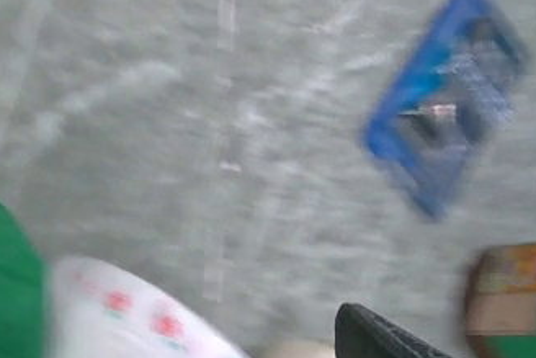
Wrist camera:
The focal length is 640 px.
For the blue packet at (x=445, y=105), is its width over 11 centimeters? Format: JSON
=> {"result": false}
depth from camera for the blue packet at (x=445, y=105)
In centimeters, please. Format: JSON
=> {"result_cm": 48.4}
